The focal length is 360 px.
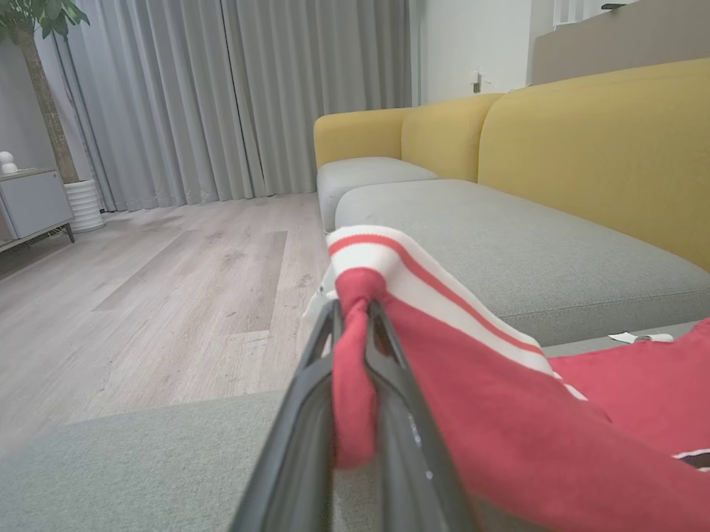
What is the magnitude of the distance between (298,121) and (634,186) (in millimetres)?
3035

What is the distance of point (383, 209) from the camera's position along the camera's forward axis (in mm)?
1033

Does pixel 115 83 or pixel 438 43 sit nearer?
pixel 438 43

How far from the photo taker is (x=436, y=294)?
12.3 cm

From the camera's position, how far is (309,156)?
3445 mm

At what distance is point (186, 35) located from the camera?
300.5cm

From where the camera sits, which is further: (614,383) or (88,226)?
(88,226)

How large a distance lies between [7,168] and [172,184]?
1331 mm

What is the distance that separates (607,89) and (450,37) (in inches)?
73.78

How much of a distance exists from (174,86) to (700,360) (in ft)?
12.288

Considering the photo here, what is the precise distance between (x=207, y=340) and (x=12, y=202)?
5.615 feet

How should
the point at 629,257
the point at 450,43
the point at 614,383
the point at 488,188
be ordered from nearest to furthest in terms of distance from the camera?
the point at 614,383 → the point at 629,257 → the point at 488,188 → the point at 450,43

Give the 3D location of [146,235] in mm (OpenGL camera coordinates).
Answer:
(-1429, 210, -2444)

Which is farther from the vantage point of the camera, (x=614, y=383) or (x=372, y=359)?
(x=614, y=383)

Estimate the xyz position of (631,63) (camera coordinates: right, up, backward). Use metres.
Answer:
(0.849, 0.624, -1.101)

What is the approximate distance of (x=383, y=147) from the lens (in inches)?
103.50

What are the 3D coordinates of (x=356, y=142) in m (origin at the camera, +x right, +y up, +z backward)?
(0.012, 0.882, -2.628)

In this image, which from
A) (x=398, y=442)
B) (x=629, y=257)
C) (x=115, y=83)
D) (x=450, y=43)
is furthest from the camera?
(x=115, y=83)

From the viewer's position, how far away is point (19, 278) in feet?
5.925

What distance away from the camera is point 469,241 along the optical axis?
69.1 centimetres

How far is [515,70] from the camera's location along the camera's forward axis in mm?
1712

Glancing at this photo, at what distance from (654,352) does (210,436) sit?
0.406 meters

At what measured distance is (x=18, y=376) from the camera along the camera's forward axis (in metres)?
0.995
